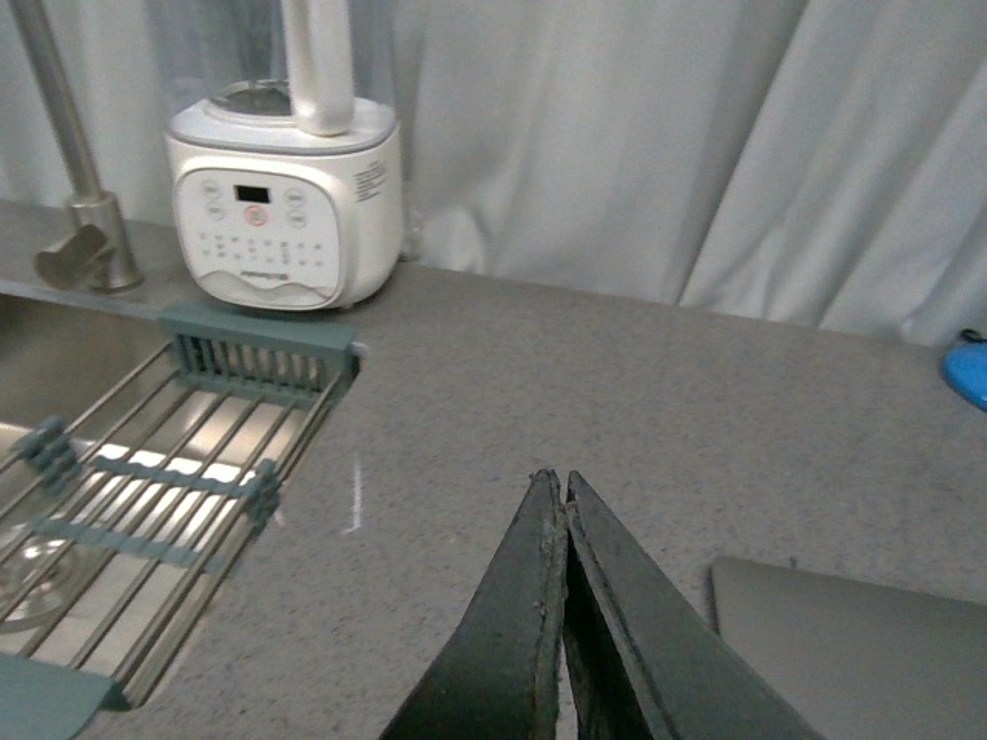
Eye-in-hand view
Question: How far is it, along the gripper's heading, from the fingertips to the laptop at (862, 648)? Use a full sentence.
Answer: The fingertips would draw even with the laptop at (862, 648) after a forward move of 15.3 cm.

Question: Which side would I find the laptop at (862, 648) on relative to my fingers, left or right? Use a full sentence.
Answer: Relative to the gripper, the laptop at (862, 648) is on the right.

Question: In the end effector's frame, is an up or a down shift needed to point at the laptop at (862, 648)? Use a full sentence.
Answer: In the end effector's frame, the vertical direction toward the laptop at (862, 648) is down.

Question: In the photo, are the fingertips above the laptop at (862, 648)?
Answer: Yes.

